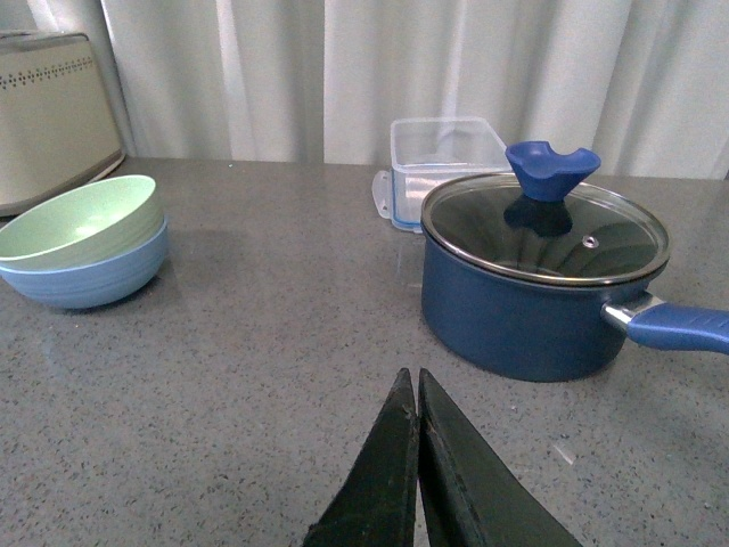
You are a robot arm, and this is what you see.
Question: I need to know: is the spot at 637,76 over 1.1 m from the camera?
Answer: No

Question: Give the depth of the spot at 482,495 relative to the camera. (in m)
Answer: 0.064

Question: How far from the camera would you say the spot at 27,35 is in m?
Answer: 0.582

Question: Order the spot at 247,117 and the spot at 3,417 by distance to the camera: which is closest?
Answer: spot at 3,417

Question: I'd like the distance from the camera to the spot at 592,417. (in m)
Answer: 0.294

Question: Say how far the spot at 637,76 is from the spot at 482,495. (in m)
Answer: 0.736

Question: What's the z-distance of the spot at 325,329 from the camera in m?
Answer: 0.371

